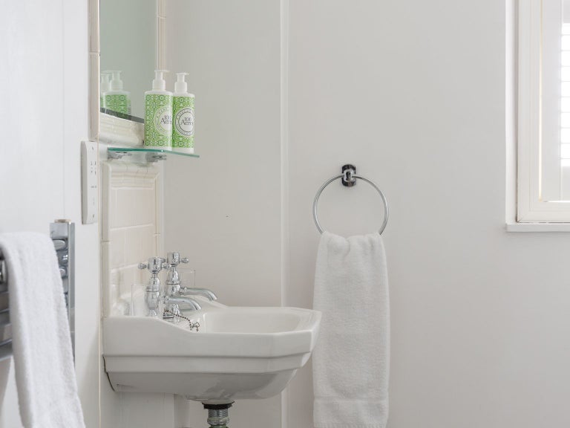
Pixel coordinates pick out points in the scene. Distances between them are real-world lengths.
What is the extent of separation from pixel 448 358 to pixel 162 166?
1.07m

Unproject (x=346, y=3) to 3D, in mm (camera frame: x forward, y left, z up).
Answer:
(2222, -192, 659)

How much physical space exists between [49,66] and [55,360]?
1.56 feet

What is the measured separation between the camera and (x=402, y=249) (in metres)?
2.23

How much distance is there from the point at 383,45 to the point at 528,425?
127cm

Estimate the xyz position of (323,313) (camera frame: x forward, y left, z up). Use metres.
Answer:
(2.10, -0.11, -0.29)

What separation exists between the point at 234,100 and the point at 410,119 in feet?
1.85

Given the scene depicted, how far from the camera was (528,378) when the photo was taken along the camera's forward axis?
2.23m

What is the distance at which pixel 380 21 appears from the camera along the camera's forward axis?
87.4 inches

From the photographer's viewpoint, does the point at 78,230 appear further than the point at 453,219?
No

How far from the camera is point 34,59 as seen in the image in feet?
3.26

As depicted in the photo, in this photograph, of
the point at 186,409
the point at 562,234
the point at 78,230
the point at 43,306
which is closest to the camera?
the point at 43,306

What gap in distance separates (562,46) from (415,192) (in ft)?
2.19

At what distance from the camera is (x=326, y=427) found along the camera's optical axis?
208 centimetres

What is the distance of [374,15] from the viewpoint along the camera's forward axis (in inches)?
87.4

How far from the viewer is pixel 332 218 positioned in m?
2.23

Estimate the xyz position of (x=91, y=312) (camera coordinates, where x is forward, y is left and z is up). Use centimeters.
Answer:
(136, 37, -19)

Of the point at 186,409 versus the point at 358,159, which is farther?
the point at 358,159

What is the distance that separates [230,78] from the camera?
2.06 meters

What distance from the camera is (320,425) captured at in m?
2.08

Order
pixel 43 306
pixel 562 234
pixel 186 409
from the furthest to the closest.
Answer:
pixel 562 234 → pixel 186 409 → pixel 43 306

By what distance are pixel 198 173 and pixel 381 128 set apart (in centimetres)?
60

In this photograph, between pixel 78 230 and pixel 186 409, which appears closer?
pixel 78 230
